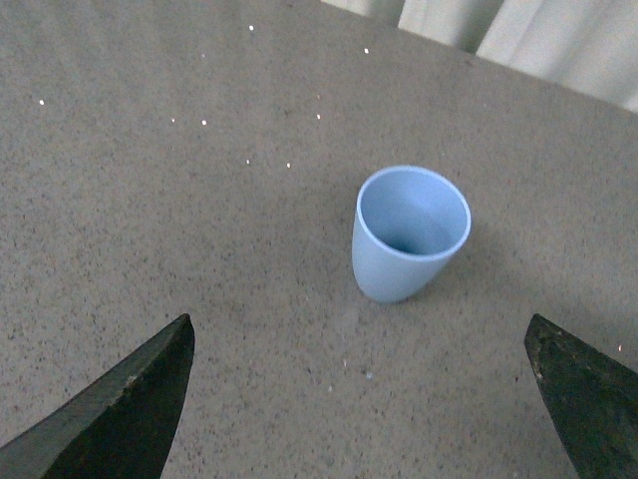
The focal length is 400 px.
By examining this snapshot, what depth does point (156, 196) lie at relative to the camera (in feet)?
1.248

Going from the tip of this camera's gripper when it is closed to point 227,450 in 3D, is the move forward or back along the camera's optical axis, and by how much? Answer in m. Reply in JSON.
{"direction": "forward", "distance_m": 0.170}

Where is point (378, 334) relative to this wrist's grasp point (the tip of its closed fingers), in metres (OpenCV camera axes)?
(0.040, 0.051, 0.220)

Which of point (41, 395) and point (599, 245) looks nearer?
point (41, 395)

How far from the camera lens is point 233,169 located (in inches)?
15.91

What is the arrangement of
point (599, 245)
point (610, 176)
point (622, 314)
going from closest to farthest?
point (622, 314) < point (599, 245) < point (610, 176)

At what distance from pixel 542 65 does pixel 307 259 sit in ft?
1.428

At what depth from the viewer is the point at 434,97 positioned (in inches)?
19.38

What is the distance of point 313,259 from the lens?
353 mm

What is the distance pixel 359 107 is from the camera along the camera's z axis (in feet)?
1.548

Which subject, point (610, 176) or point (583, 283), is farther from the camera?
point (610, 176)

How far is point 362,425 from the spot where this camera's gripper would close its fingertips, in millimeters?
214

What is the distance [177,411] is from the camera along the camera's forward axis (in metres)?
0.091

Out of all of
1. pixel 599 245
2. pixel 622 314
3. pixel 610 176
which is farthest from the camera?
pixel 610 176

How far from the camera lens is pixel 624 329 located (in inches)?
13.31

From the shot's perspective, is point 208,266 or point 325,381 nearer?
point 325,381

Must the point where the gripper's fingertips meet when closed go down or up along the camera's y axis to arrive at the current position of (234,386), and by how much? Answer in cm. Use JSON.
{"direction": "down", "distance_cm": 8.3}

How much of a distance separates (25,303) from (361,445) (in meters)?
0.285

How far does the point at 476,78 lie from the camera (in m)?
0.519

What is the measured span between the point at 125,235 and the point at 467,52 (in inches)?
19.79

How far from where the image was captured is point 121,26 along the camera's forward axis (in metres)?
0.532

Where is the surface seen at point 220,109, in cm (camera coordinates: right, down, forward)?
(-11.1, -15.6, 45.3)

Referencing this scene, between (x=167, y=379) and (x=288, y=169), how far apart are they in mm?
342

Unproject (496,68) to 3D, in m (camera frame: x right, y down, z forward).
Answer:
(0.241, -0.239, 0.532)

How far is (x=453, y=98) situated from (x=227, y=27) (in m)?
0.321

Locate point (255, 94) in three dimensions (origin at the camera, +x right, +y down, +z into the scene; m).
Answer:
(-0.075, -0.180, 0.472)
